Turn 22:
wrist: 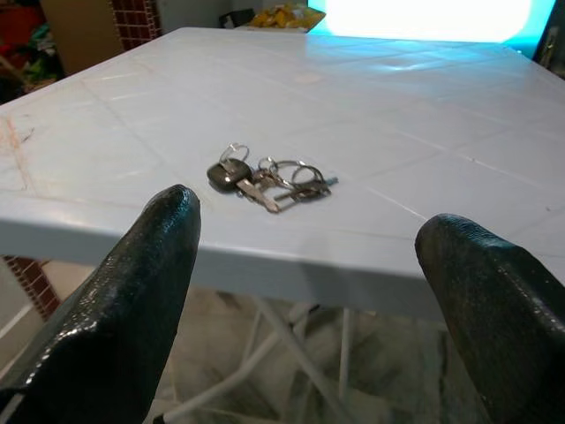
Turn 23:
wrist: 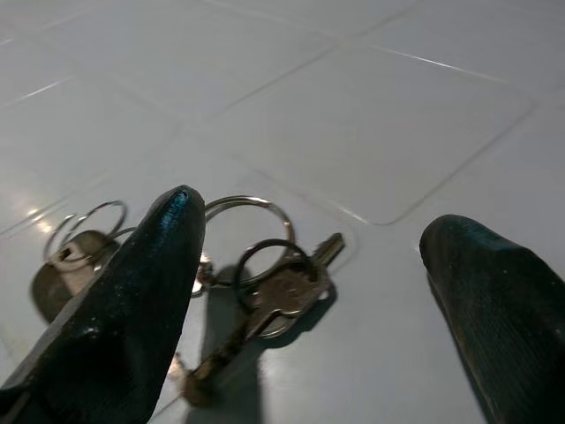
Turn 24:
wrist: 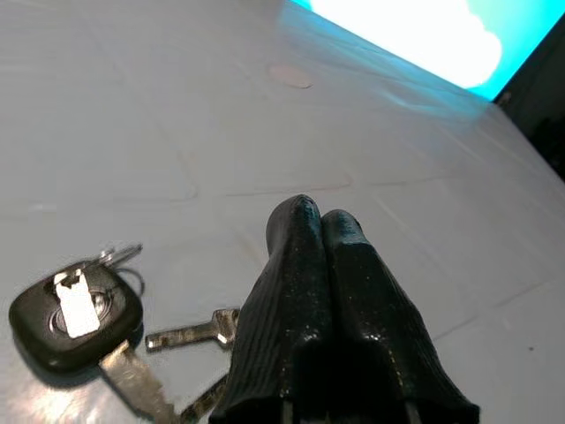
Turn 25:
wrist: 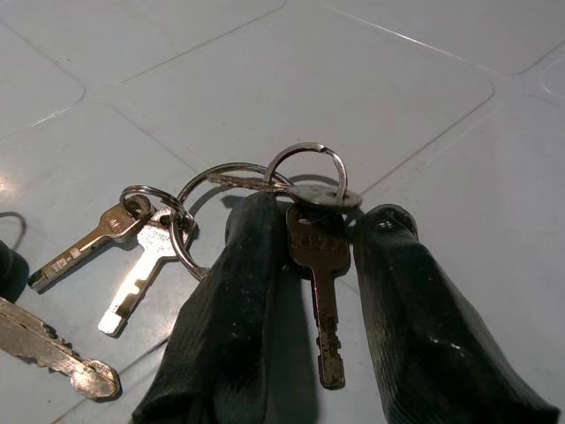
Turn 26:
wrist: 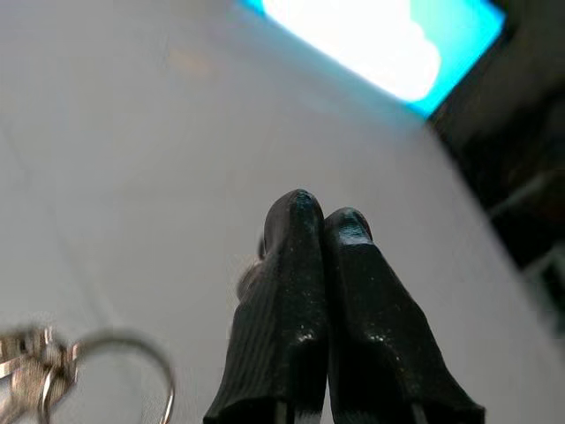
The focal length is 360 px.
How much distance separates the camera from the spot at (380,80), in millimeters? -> 771
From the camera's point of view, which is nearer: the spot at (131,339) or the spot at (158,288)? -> spot at (131,339)
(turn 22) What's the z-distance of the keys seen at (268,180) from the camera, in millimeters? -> 301
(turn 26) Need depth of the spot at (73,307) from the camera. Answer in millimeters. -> 131
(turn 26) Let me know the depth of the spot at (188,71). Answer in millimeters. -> 313
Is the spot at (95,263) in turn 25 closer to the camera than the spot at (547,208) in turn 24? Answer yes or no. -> Yes.
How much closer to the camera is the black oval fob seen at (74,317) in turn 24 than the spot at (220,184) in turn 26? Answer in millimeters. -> 116
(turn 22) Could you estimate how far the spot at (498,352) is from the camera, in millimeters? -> 68
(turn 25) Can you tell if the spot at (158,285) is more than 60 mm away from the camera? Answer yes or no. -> Yes.
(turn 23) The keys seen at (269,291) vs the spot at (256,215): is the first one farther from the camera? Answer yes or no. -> No.
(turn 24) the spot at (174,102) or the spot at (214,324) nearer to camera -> spot at (214,324)
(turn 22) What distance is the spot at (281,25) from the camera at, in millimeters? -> 1365
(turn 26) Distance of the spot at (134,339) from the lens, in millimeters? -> 134
